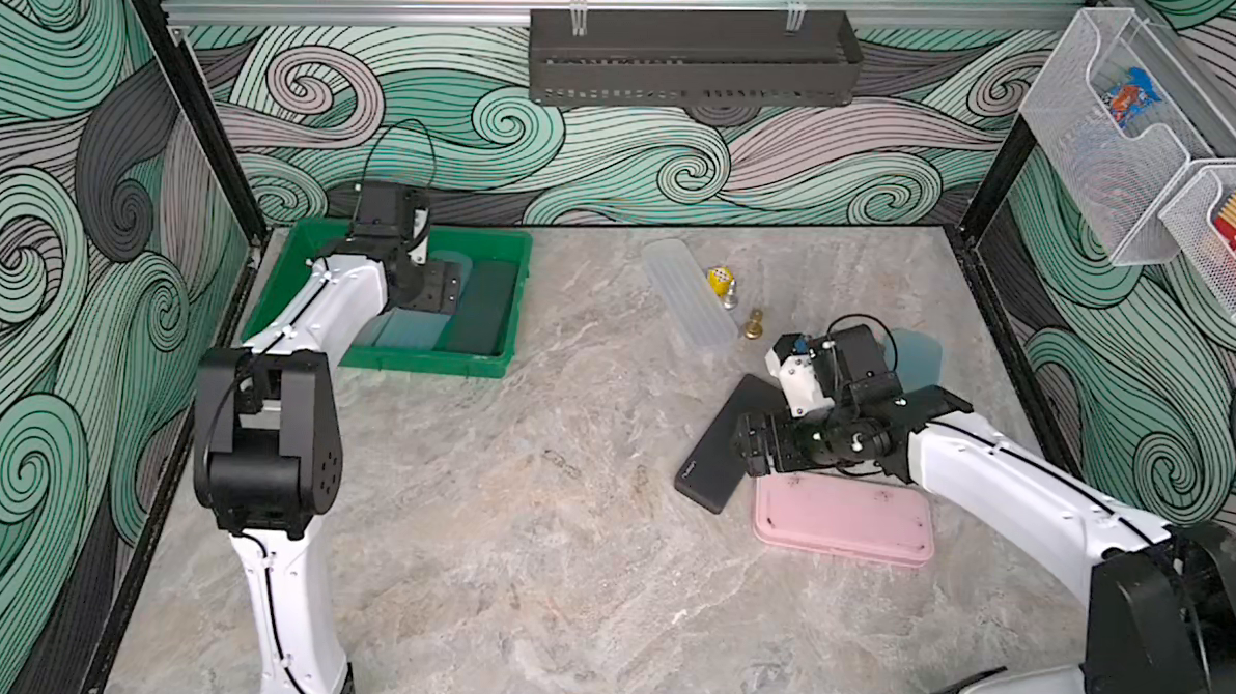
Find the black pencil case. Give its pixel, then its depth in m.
(730, 447), 0.871 m
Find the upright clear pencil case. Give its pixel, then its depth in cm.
(686, 290), 113.6 cm
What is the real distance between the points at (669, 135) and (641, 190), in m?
0.12
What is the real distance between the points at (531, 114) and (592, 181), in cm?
15.7
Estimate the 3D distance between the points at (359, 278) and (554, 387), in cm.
41.6
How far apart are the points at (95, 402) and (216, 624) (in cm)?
28.9
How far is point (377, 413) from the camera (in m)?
1.02
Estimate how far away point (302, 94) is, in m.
1.09
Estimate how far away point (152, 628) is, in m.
0.84
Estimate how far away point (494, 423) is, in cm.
100.5
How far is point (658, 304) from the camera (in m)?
1.14
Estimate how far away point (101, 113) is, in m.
0.89
